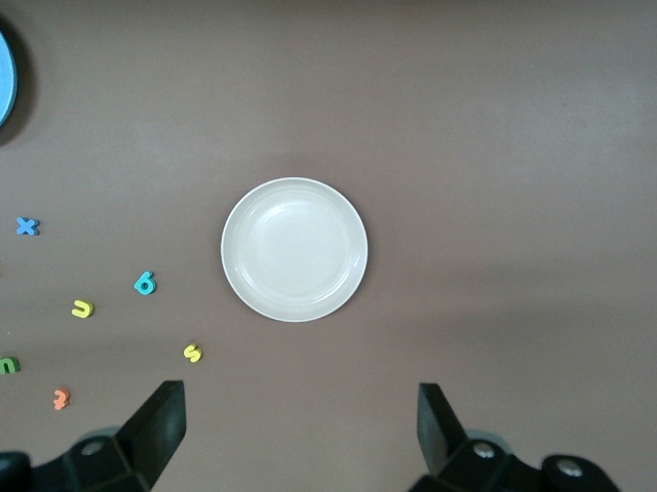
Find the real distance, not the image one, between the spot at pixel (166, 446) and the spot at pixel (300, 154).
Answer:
Looks like 45.6cm.
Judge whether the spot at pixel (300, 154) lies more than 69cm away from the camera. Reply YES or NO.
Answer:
NO.
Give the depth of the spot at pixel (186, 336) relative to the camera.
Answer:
Roughly 58.3cm.
